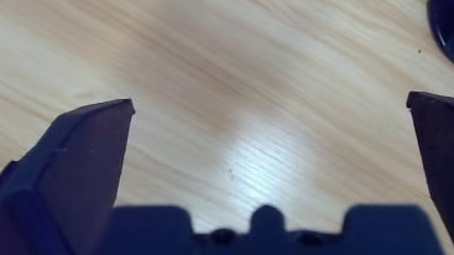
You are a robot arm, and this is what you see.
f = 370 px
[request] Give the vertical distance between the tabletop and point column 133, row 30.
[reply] 0 millimetres.
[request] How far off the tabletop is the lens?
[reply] 276 millimetres.
